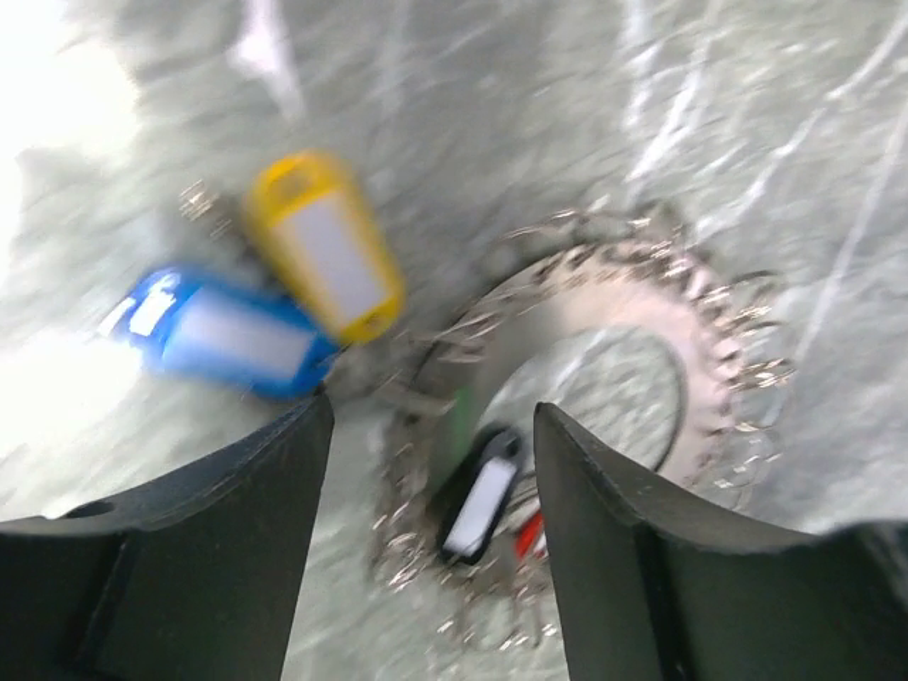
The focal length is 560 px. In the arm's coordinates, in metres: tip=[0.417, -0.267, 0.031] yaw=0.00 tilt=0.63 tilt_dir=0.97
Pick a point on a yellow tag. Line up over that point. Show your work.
Yellow tag: pixel (309, 226)
Spot straight below the gripper: (413, 387)
Error right in the image ≈ -0.027 m
Error up in the image ≈ 0.049 m
Image right, in the arm's axes = (cos(yaw), sin(yaw)) = (cos(0.00), sin(0.00)) = (1.000, 0.000)
Image up, in the arm's axes = (-sin(yaw), cos(yaw)) = (0.000, 1.000)
Move = error right * image right + error up * image up = -0.027 * (1.000, 0.000) + 0.049 * (0.000, 1.000) = (-0.027, 0.049) m
Target = tip + move = (0.417, -0.267) + (-0.027, 0.049) = (0.390, -0.218) m
Length of the move = sqrt((-0.027)^2 + 0.049^2) = 0.056 m
Lined up before moving (within 0.02 m)? 0.056 >= 0.02, so no
